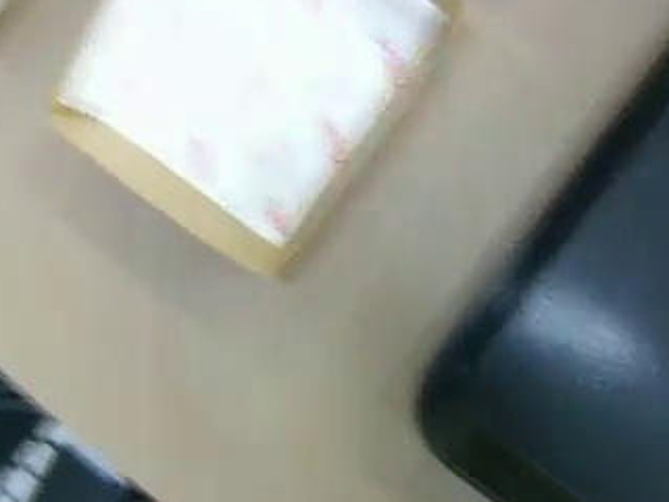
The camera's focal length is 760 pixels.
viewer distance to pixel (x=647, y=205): 316 millimetres
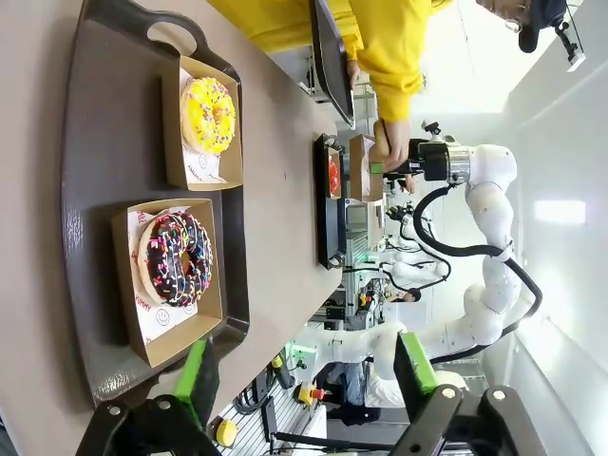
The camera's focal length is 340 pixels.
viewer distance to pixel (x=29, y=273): 194 millimetres
